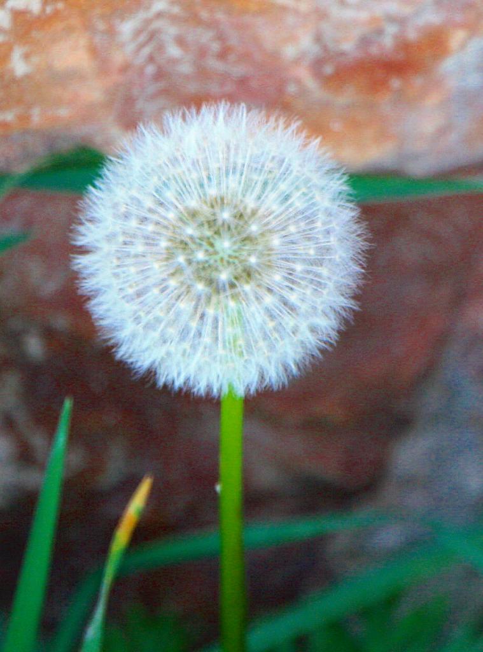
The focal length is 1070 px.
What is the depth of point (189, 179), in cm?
16.4
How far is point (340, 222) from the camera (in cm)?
16.8
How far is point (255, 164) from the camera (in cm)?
16.6
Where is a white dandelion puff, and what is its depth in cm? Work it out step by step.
Position in the image: (220, 251)
Edge pixels: (212, 395), (228, 106)
Size in the image = √((228 - 212)² + (395 - 106)²) = 289 px
Actual size ≈ 4.5 cm
Distance = focal length × actual size / size in the image = 1070 × 4.5 / 289 = 16.7 cm
